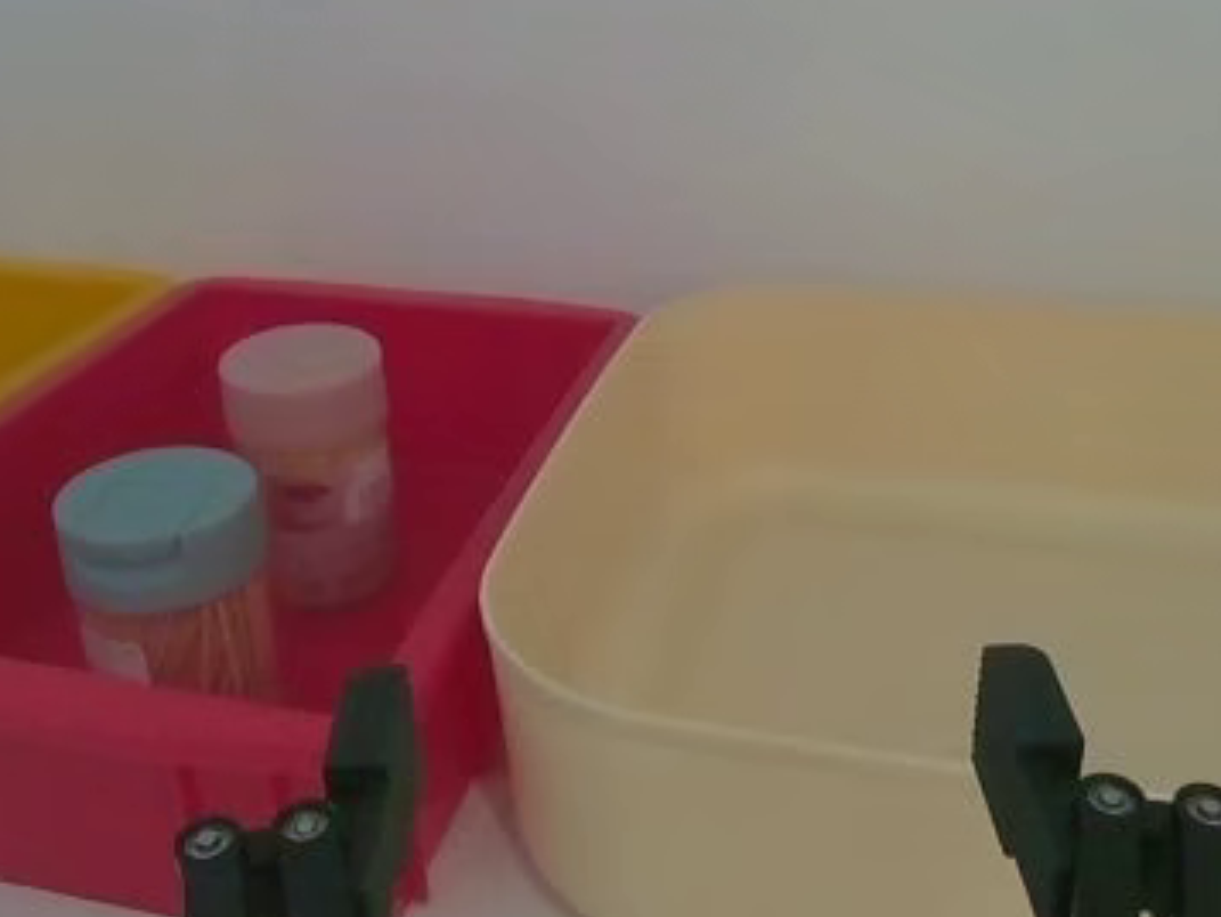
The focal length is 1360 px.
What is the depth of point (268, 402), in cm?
39.6
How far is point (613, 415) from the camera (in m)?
0.421
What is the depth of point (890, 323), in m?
0.498
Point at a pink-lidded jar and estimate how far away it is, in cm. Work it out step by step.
Pixel: (302, 384)
Edges: (295, 325), (331, 606)
Size in pixels = √((331 - 295)² + (606 - 325)²) = 283 px
True size ≈ 9.0 cm
Depth = focal length · true size / size in pixels = 1360 · 9.0 / 283 = 43.3 cm
